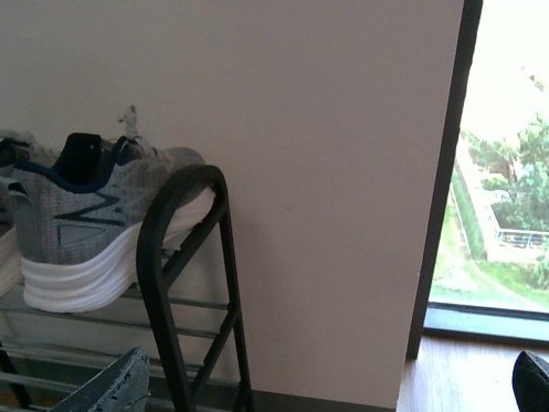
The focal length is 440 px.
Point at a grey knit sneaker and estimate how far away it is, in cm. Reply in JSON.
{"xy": [80, 209], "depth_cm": 34.3}
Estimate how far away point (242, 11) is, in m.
0.448
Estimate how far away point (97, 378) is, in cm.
8.5
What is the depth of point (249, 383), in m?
0.712
